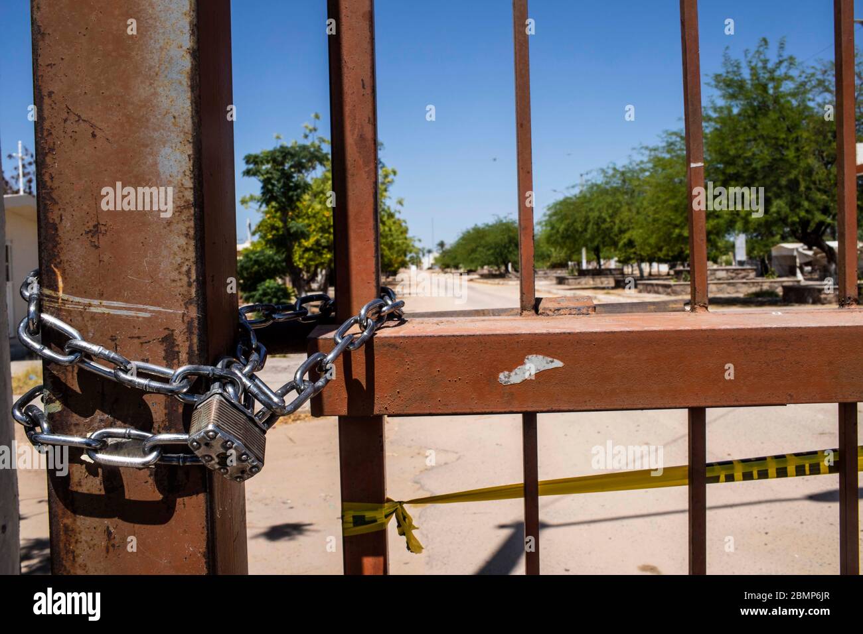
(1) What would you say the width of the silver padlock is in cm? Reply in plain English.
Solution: In reality, the silver padlock is 4.1cm wide.
